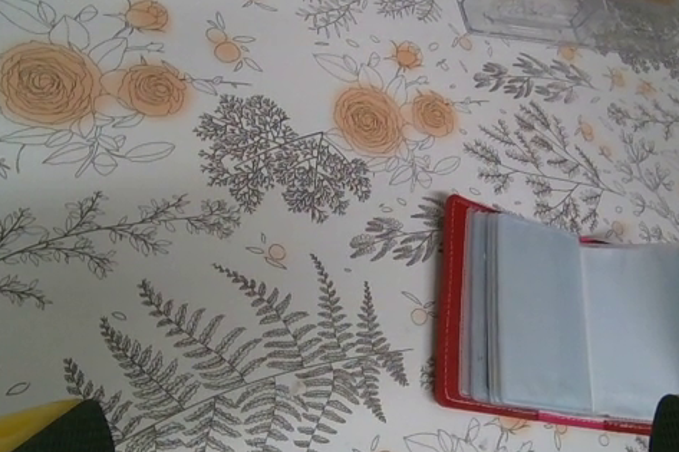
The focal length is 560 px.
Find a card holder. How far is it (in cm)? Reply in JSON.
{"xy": [636, 360], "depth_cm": 29.2}
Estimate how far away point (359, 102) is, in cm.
29.4
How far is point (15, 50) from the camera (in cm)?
22.6
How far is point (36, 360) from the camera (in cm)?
19.2
